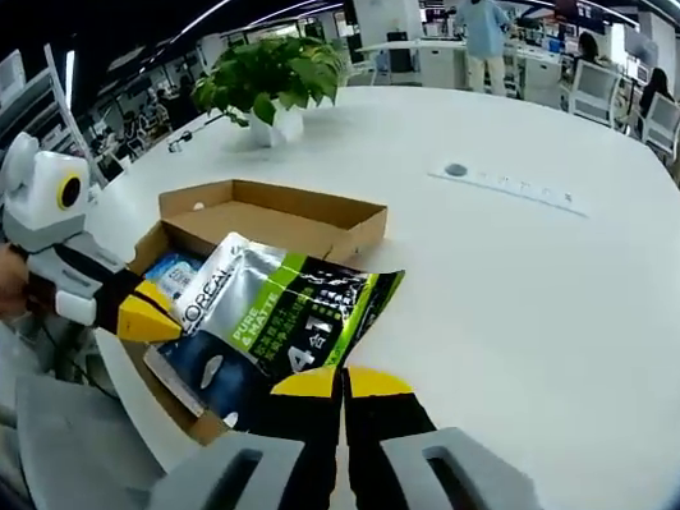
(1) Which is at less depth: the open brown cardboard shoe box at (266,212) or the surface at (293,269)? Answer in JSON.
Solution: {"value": "surface at (293,269)"}
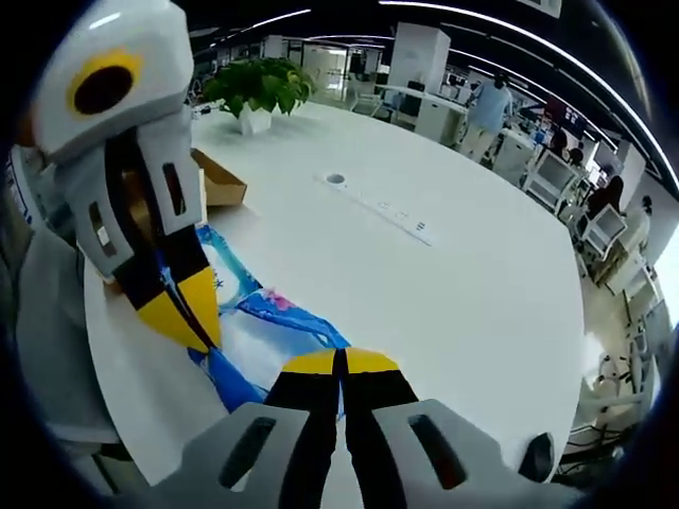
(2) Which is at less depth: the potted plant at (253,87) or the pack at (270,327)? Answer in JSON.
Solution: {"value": "pack"}
